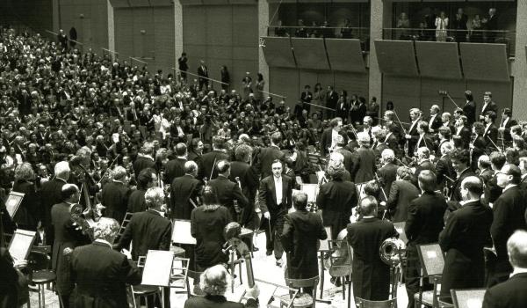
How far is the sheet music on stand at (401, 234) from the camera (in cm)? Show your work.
Edges: (402, 221), (405, 243)
True size ≈ 27.8 cm
Size in the image = √((405 − 402)² + (243 − 221)²) = 22 px
Focal length ≈ 690 px
Distance from the camera = focal length × true size / size in the image = 690 × 27.8 / 22 = 871.9 cm
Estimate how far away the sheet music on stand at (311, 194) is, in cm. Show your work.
Edges: (310, 183), (310, 202)
True size ≈ 29.6 cm
Size in the image = 202 − 183 = 19 px
Distance from the camera = focal length × true size / size in the image = 690 × 29.6 / 19 = 1074.9 cm
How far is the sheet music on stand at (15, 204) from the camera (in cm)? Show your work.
Edges: (23, 193), (11, 217)
True size ≈ 38.5 cm
Size in the image = √((23 − 11)² + (217 − 193)²) = 27 px
Distance from the camera = focal length × true size / size in the image = 690 × 38.5 / 27 = 983.9 cm
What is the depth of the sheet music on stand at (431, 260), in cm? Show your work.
Edges: (431, 244), (431, 276)
True size ≈ 35.4 cm
Size in the image = 276 − 244 = 32 px
Distance from the camera = focal length × true size / size in the image = 690 × 35.4 / 32 = 763.3 cm
